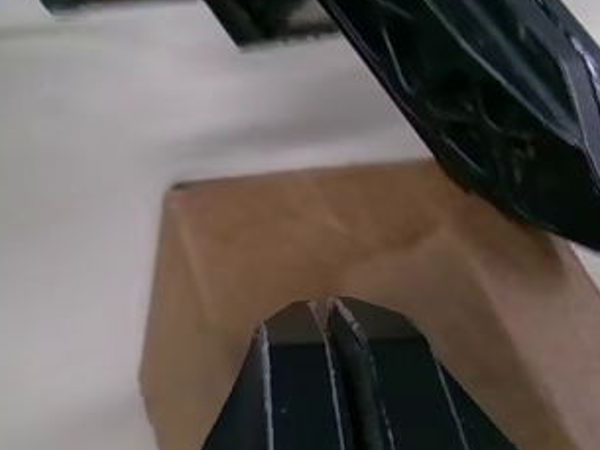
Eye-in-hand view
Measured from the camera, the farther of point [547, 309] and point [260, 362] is point [547, 309].
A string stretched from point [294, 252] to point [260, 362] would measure 4.6 centimetres.
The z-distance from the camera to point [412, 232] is 12.4 centimetres.
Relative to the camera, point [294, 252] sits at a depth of 12.0 centimetres.
